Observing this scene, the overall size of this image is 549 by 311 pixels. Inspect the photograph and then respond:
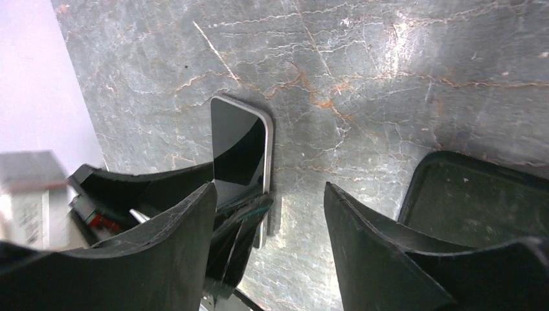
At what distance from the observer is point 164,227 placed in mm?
88

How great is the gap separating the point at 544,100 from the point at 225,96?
7.99 inches

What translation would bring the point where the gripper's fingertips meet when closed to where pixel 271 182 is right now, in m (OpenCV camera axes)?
(0.001, 0.006, 0.100)

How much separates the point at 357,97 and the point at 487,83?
63 millimetres

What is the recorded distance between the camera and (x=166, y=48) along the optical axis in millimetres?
273

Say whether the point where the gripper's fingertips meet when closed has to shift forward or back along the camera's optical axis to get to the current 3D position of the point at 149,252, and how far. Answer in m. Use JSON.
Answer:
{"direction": "back", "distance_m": 0.082}

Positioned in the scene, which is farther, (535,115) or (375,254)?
(535,115)

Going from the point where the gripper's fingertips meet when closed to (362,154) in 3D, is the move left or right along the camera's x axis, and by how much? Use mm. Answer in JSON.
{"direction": "right", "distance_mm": 60}

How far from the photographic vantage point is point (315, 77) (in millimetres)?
179

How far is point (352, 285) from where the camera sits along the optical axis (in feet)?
0.31

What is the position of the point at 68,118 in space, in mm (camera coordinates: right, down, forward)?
(-397, -73, 534)

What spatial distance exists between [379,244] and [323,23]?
5.32 inches

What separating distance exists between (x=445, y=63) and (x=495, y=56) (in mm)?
19

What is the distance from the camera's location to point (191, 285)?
101mm

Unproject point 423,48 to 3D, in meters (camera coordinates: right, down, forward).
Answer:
(0.073, -0.053, 0.135)

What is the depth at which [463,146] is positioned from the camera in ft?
0.46

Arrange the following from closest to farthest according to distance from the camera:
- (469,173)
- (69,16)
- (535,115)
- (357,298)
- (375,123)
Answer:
(357,298)
(535,115)
(469,173)
(375,123)
(69,16)

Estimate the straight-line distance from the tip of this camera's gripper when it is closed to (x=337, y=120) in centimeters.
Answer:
6.8

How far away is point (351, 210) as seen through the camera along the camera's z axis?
0.10 metres

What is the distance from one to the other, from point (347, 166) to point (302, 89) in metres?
0.06

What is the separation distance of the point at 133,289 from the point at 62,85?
0.59 metres

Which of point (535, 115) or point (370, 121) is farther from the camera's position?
point (370, 121)

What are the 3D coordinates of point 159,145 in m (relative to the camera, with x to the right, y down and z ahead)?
(-0.150, -0.014, 0.367)

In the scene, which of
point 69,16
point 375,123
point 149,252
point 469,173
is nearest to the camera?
point 149,252

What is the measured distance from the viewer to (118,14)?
0.31 m

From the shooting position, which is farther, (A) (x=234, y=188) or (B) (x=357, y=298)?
(A) (x=234, y=188)

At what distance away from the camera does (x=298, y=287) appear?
0.946 ft
